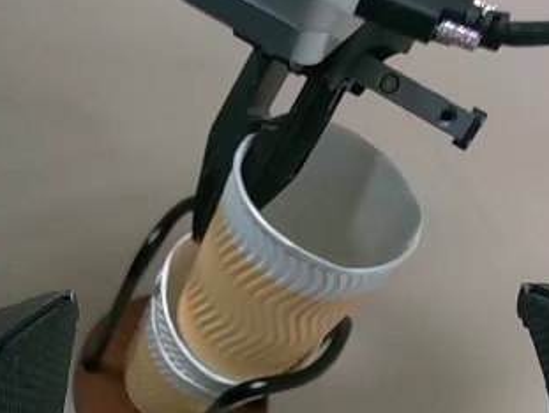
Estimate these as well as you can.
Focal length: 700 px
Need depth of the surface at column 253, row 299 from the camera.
Approximately 23.7 cm
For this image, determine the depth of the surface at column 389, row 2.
Approximately 15.5 cm
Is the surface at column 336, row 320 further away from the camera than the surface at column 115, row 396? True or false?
False
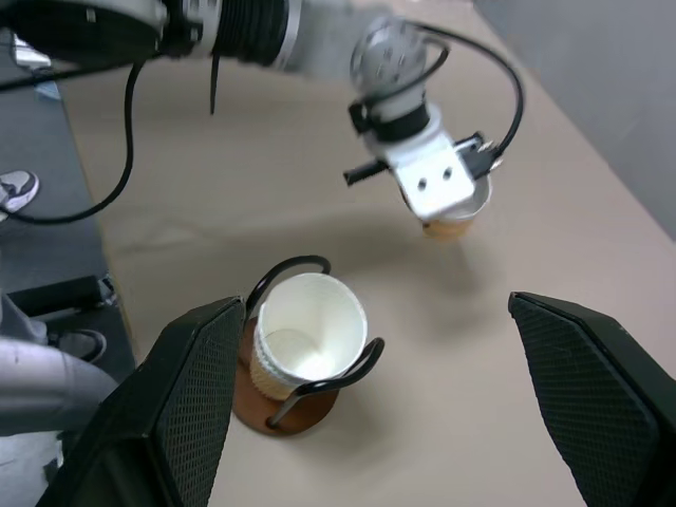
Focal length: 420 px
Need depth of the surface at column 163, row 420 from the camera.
Approximately 6.0 cm
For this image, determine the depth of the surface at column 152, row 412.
Approximately 6.0 cm
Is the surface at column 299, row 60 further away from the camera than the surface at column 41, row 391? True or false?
False
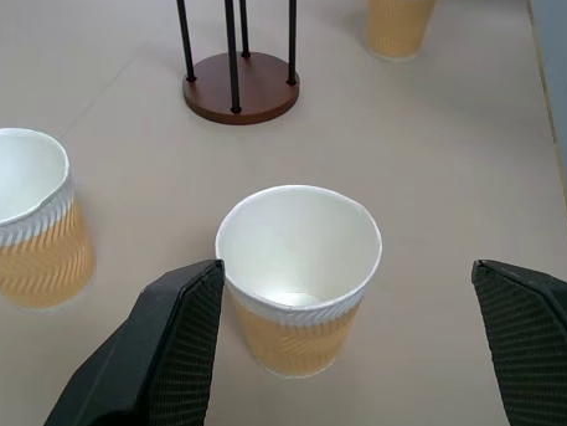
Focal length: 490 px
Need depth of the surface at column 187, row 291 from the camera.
Approximately 8.1 cm
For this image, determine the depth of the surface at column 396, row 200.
Approximately 33.9 cm
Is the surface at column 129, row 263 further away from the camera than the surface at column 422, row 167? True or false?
False
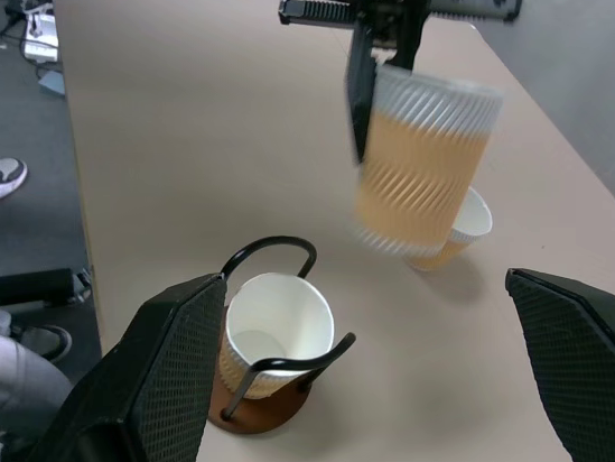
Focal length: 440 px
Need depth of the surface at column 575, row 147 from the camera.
Approximately 80.3 cm
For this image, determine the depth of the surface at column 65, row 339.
Approximately 101.7 cm
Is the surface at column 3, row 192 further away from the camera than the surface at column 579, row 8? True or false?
True
